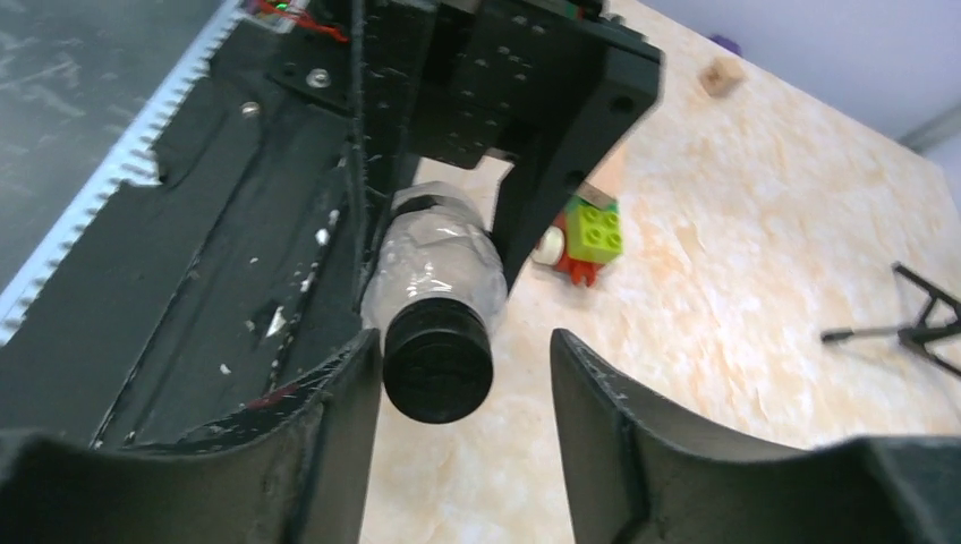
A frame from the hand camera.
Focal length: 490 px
Input: Which is nearest the camera out of the wooden block at 722,76 and the white cap at 552,249?
Output: The white cap.
Input: The black cap at 439,362 — how wide is it in reality?
Output: ~28 mm.
